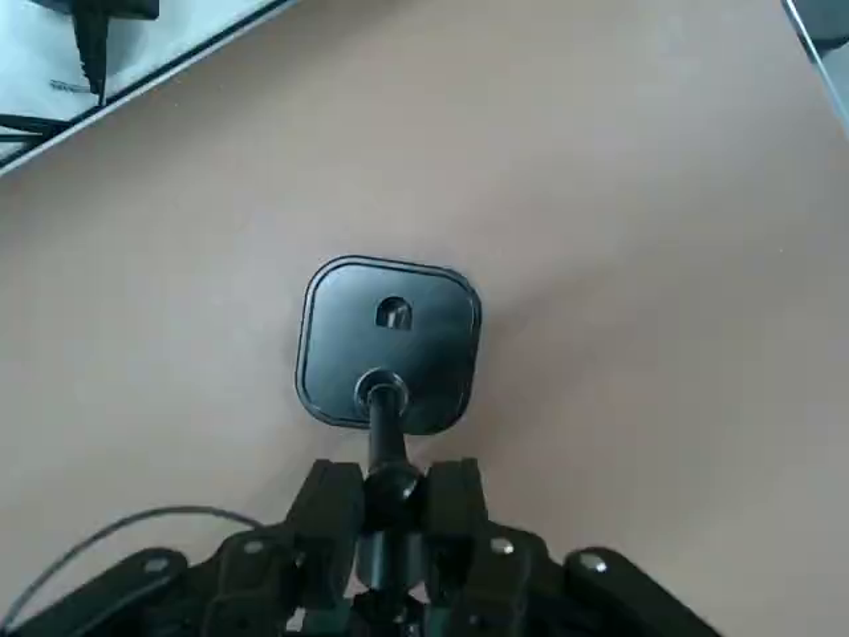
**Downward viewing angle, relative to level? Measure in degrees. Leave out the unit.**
85

